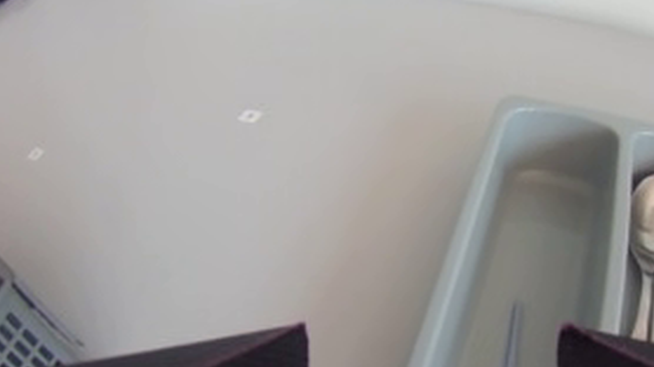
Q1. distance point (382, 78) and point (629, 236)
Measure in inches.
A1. 10.4

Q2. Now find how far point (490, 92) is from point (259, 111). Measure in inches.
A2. 8.0

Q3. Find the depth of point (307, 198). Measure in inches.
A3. 15.2

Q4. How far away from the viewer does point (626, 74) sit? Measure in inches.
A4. 17.6

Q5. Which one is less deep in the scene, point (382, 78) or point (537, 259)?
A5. point (537, 259)

